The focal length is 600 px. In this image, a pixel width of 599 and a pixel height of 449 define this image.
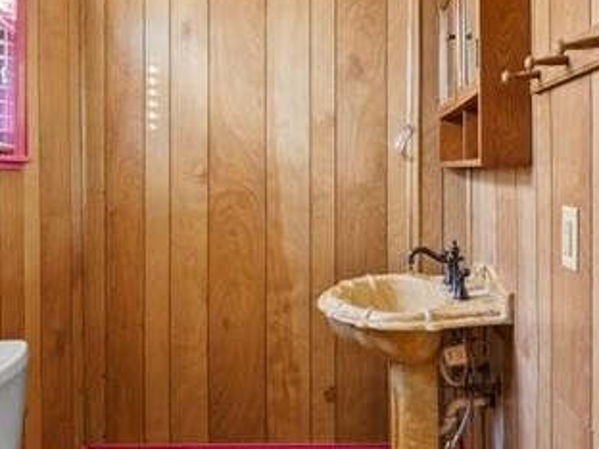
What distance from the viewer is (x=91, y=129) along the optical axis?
8.01ft

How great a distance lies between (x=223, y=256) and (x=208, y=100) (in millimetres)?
633

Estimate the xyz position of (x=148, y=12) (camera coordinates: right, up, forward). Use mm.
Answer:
(-611, 867, 2387)

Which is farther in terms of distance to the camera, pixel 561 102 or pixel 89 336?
pixel 89 336

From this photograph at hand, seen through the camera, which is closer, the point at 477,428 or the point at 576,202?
the point at 576,202

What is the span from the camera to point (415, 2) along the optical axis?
2.27 metres

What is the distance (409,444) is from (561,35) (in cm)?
125

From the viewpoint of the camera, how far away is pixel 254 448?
2.56 meters

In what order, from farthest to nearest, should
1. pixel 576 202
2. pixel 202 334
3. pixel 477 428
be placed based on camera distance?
1. pixel 202 334
2. pixel 477 428
3. pixel 576 202

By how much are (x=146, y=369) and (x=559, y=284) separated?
1.81 m

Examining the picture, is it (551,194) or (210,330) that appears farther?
(210,330)

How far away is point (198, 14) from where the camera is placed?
93.5 inches

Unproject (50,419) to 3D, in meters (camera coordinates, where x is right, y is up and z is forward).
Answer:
(-0.90, -0.69, 2.32)

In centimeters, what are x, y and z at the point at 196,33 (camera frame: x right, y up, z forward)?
(-42, 78, 238)

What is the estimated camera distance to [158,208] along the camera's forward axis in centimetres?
247

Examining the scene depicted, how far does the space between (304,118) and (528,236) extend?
119 centimetres

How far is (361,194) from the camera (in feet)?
7.99

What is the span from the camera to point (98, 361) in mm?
2557

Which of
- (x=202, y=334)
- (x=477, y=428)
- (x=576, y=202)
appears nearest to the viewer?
(x=576, y=202)

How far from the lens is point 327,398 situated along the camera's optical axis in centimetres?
253

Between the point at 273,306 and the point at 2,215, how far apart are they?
1.06 meters

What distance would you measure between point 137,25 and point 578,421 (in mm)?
2078

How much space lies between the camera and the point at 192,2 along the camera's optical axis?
2370 millimetres
